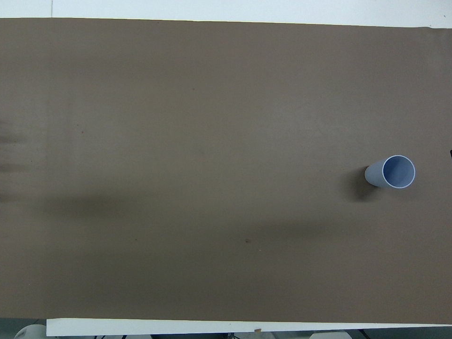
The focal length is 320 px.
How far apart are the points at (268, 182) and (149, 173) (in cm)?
31.5
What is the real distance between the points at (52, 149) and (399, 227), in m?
0.94
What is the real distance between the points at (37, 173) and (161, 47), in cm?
47.4
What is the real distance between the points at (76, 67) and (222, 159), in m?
0.47
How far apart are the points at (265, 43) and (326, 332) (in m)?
0.82
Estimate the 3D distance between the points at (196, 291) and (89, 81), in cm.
62.8
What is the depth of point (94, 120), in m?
0.86
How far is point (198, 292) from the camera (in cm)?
82.6
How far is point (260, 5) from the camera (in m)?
0.89
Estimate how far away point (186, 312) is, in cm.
81.8
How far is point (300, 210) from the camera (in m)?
0.84
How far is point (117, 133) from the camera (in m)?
0.86
